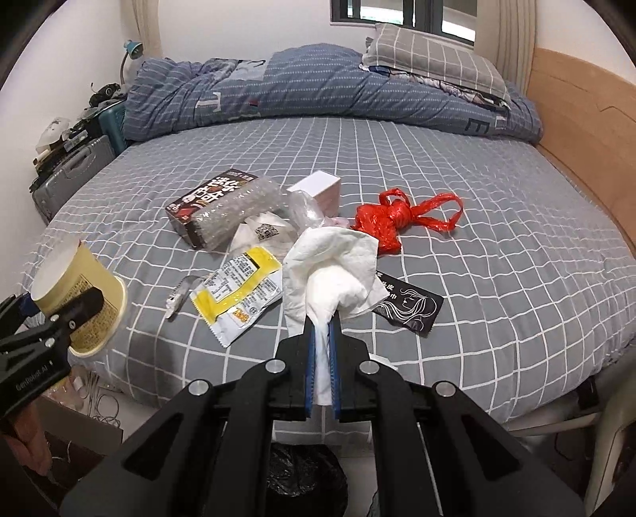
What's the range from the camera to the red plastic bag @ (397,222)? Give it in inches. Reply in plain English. The distance from the camera to the red plastic bag @ (397,222) is 12.9 in.
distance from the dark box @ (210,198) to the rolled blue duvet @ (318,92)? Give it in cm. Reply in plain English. The 3D distance between the dark box @ (210,198) and the rolled blue duvet @ (318,92) comes to 66.7 cm.
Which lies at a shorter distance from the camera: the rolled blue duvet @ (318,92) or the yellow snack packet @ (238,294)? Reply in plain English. Between the rolled blue duvet @ (318,92) and the yellow snack packet @ (238,294), the one more in the foreground is the yellow snack packet.
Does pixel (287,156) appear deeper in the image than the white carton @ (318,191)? yes
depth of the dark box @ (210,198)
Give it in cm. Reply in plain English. Measured from the camera, the dark box @ (210,198) is 33.8 cm away.
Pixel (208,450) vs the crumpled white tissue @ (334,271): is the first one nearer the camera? yes
